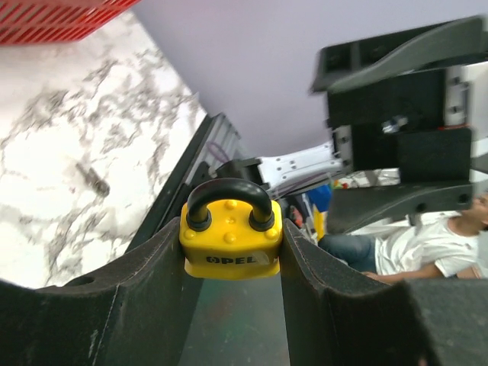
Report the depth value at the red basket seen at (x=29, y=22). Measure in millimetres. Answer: 337 mm
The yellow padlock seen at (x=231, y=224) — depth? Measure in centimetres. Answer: 12.3 cm
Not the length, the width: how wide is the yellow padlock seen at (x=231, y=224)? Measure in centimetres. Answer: 4.3 cm
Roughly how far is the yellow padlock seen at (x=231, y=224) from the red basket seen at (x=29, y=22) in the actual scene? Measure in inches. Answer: 15.0 in
